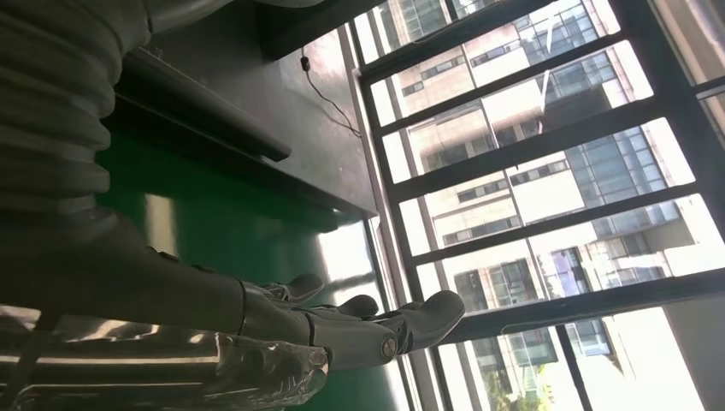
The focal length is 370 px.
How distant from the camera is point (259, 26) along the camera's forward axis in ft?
1.613

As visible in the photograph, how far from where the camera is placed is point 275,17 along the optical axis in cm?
48.2

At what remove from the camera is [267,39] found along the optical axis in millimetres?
486

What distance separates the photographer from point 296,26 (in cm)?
46.9

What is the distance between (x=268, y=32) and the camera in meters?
0.485
